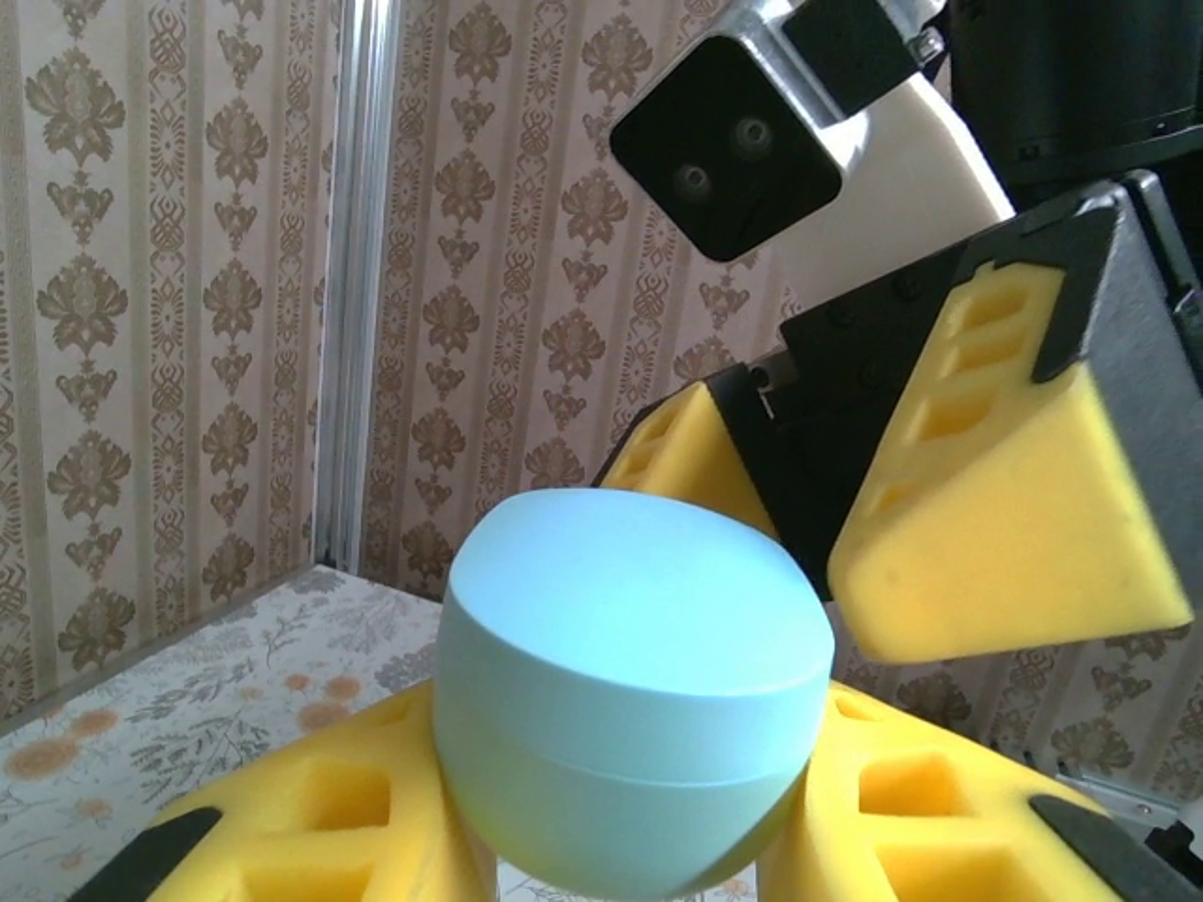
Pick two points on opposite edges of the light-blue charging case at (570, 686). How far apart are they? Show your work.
Physical size ~ 3.4 cm
Edge pixels: (437, 661), (815, 732)
Apparent size = sqrt((815 - 437)**2 + (732 - 661)**2) = 385 px
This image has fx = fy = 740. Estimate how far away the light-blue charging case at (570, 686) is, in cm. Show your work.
Distance from the camera = focal length * physical size / apparent size = 740 * 3.4 / 385 = 6.5 cm
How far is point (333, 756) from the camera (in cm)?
6.9
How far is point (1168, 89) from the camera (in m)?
0.170
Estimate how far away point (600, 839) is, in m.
0.059
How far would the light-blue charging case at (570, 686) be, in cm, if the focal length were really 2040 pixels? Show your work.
Distance from the camera = focal length * physical size / apparent size = 2040 * 3.4 / 385 = 18.0 cm
